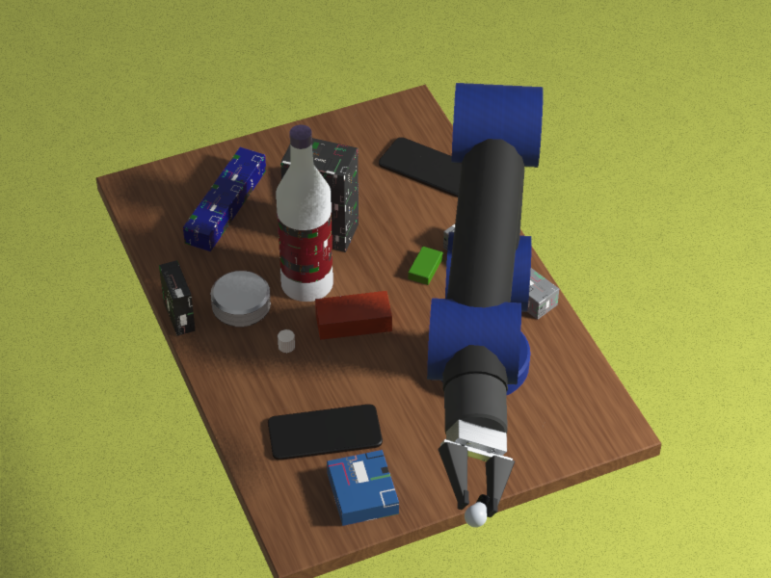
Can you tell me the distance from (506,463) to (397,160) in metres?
0.822

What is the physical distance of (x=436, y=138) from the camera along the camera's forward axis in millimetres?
2910

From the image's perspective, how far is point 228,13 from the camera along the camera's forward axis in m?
4.538

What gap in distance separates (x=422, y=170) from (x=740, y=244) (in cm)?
137.6

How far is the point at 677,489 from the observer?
11.733ft

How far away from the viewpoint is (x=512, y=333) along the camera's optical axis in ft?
7.238

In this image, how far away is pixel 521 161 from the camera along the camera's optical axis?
2.300 metres

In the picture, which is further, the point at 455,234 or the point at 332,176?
the point at 332,176

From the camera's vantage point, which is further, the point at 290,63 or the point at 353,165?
the point at 290,63

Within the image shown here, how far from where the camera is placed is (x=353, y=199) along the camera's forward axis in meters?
2.711

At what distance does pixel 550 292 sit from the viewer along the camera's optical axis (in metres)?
2.641

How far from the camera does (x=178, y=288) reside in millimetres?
2585

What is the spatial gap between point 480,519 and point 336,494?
0.358 meters

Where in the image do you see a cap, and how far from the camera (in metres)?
(286, 341), 2.595 metres

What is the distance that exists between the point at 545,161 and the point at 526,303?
1.807 m

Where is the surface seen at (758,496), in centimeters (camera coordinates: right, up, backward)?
(72.4, -40.3, -356.6)

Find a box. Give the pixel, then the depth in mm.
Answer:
[176, 298], 2574 mm

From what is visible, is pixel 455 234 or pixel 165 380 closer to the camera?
pixel 455 234

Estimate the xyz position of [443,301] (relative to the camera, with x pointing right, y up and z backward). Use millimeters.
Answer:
(71, -15, -2243)
